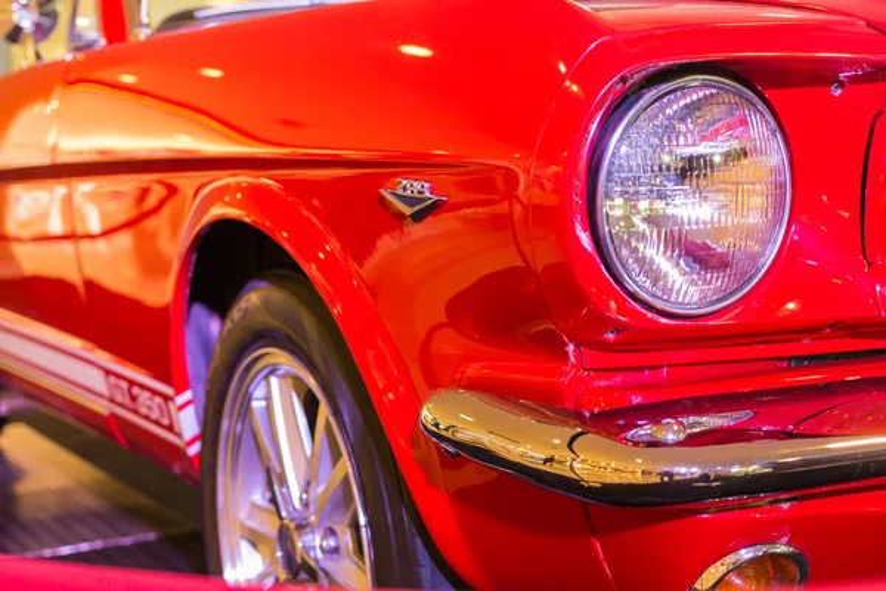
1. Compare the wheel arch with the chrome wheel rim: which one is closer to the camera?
wheel arch
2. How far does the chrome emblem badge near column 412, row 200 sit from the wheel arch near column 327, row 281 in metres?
0.15
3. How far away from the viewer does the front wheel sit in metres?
1.76
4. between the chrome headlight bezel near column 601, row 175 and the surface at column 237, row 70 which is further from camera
surface at column 237, row 70
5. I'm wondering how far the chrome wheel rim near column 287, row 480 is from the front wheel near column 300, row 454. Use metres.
0.04
